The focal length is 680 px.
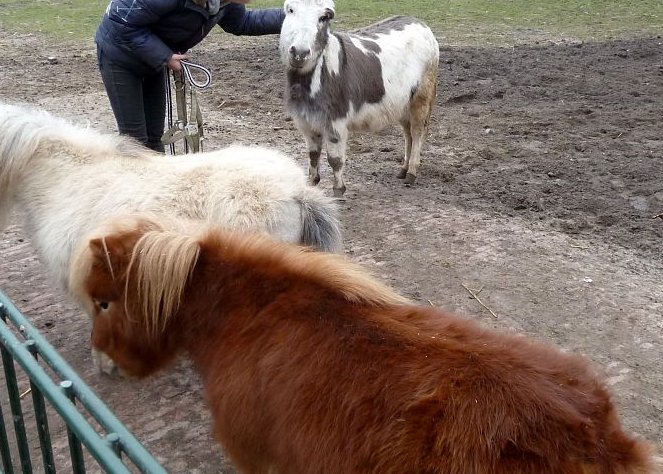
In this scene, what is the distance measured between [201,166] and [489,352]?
2126 mm

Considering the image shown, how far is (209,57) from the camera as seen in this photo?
11814mm

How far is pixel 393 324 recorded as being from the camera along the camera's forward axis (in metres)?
2.18

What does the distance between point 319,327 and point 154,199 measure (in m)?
1.62

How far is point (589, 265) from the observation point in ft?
16.9

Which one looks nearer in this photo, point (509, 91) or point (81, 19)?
point (509, 91)

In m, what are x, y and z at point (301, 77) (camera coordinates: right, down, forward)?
(-0.26, -1.40, 5.94)

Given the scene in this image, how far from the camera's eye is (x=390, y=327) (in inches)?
85.3

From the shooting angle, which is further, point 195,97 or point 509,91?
point 509,91

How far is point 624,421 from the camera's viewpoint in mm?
3513

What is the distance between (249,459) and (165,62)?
10.3 feet

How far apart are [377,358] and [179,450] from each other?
5.57ft

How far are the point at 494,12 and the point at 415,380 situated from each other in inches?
612

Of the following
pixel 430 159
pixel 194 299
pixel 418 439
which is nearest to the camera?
pixel 418 439

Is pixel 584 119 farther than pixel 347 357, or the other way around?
pixel 584 119

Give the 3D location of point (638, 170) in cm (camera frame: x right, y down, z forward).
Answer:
(307, -67, 682)

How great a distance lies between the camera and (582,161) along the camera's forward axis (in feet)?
23.4

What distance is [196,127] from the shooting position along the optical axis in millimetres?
5342

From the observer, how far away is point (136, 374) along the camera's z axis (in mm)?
2764

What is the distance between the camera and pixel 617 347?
4157mm

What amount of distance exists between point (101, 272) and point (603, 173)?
5631 mm

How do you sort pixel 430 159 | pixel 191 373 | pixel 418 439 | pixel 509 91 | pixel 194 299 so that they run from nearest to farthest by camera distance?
1. pixel 418 439
2. pixel 194 299
3. pixel 191 373
4. pixel 430 159
5. pixel 509 91

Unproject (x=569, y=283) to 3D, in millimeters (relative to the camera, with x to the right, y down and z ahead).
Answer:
(1707, 333, 4906)
